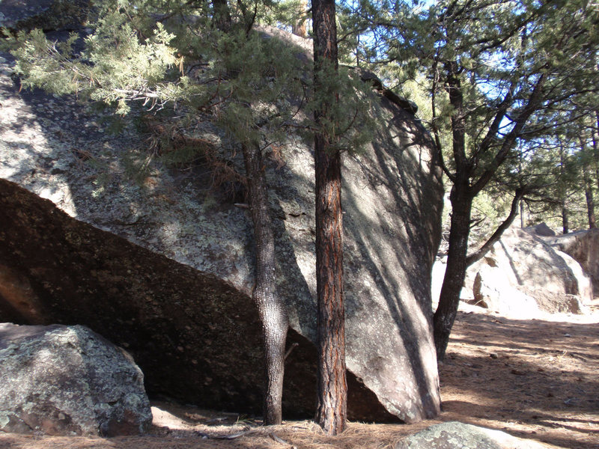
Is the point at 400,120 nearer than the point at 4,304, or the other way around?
the point at 4,304

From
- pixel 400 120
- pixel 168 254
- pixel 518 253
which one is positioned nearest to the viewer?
pixel 168 254

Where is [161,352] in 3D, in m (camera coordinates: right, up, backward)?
(-1.65, -1.52, -5.29)

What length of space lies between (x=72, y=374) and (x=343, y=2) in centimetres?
597

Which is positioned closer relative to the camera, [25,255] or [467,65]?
[25,255]

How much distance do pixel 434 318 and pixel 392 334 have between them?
2.49 metres

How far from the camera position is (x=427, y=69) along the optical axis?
714 cm

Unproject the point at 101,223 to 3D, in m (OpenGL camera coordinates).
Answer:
(-2.07, 0.01, -4.63)

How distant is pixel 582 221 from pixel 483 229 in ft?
55.8

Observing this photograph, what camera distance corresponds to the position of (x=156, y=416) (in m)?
4.95

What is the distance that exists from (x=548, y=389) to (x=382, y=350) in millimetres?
3305

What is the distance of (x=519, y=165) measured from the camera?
25.2ft

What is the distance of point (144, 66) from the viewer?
141 inches

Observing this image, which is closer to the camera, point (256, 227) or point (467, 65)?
point (256, 227)

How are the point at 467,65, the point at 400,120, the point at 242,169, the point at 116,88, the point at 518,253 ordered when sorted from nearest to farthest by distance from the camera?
the point at 116,88 < the point at 242,169 < the point at 467,65 < the point at 400,120 < the point at 518,253

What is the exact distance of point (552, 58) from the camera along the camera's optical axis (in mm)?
5910

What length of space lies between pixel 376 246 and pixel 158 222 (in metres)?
2.99

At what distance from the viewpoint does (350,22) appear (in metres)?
6.24

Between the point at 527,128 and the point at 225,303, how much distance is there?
5507 millimetres

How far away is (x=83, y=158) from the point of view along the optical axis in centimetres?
501

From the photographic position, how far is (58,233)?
15.5 ft

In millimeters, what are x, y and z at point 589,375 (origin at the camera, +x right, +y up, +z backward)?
(4692, -2440, -7176)

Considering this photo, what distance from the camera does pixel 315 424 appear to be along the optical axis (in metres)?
4.49
